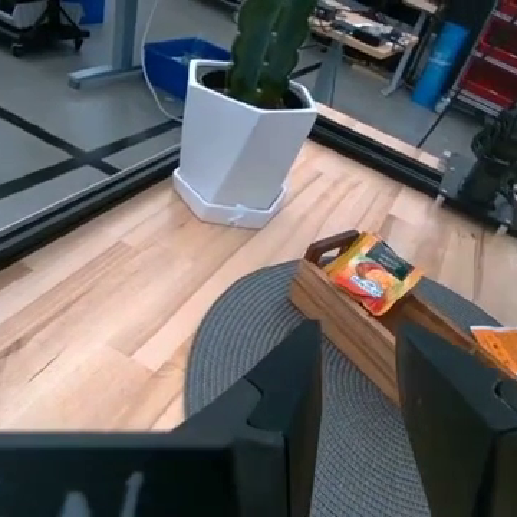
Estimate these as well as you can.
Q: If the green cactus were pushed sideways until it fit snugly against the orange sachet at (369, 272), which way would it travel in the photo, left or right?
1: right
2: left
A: 1
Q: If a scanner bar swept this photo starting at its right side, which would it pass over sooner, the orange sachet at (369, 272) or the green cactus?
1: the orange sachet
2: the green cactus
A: 1
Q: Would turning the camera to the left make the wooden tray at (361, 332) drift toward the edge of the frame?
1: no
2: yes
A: 2
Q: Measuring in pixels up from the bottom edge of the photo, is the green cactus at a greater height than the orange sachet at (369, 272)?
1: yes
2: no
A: 1
